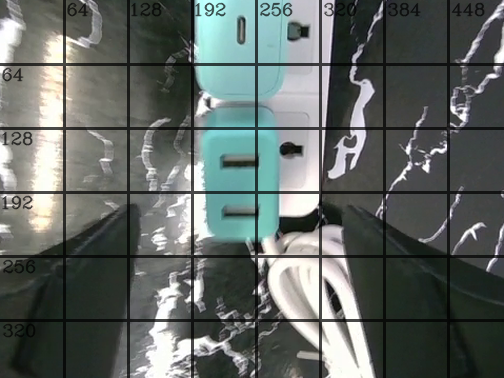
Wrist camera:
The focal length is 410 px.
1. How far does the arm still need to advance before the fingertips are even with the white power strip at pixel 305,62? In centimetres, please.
6 centimeters
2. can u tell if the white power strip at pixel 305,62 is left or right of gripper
right
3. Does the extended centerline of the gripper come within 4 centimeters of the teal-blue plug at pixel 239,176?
yes
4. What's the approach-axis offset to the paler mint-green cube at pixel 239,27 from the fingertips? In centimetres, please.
3 centimeters
